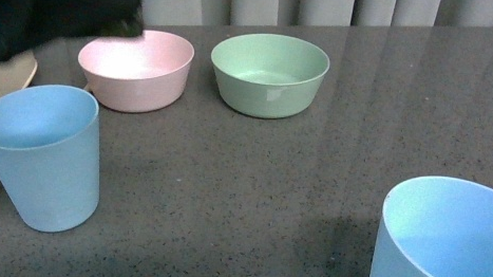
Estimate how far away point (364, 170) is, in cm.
34.8
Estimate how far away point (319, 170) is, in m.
0.348
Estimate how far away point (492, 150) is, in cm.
37.3
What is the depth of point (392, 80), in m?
0.477
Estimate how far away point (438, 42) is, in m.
0.585
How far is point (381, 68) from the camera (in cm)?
50.9
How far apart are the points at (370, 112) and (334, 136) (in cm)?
6.6
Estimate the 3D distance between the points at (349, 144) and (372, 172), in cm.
4.1
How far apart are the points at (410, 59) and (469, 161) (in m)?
0.218
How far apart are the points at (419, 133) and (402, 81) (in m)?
0.098
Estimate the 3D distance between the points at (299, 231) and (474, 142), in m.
0.218
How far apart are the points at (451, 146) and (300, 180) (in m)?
0.157
